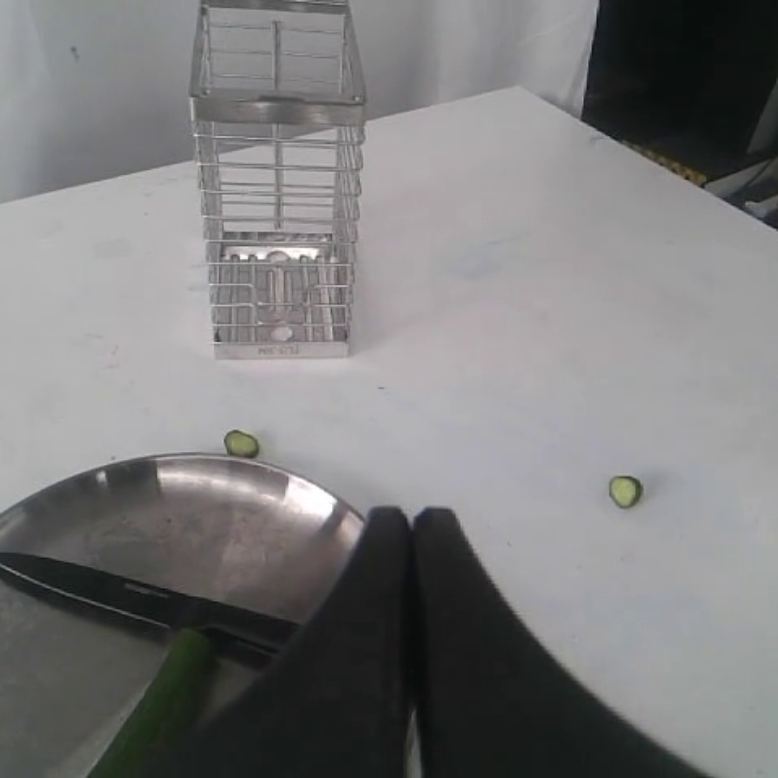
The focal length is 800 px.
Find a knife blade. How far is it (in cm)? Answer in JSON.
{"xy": [243, 632], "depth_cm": 41.6}
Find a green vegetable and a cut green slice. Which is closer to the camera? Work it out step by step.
Green vegetable: pixel (167, 709), depth ≈ 38.1 cm
Cut green slice: pixel (624, 487), depth ≈ 50.7 cm
Compare the depths: 38.1 < 50.7
Answer: green vegetable
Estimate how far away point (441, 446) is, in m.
0.535
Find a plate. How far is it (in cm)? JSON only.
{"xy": [5, 684], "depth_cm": 38.6}
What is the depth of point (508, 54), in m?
1.008
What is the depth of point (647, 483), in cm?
52.7
